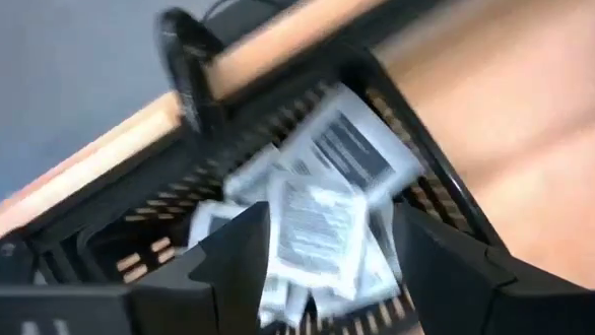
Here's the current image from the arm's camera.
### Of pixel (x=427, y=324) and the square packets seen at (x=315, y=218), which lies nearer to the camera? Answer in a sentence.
Looking at pixel (x=427, y=324) and the square packets seen at (x=315, y=218), what sits nearer the lens is pixel (x=427, y=324).

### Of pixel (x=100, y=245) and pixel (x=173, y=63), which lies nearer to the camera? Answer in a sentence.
Looking at pixel (x=100, y=245) and pixel (x=173, y=63), what sits nearer the lens is pixel (x=173, y=63).

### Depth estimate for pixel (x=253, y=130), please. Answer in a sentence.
The estimated depth of pixel (x=253, y=130) from the camera is 164 mm.

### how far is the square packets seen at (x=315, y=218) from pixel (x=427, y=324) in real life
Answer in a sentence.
Between pixel (x=427, y=324) and the square packets seen at (x=315, y=218), the distance is 74 mm.

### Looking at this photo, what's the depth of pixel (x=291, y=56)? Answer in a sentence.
From where the picture was taken, pixel (x=291, y=56) is about 165 mm away.

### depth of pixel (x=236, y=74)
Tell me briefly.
Along the camera's viewing axis, pixel (x=236, y=74) is 177 mm out.

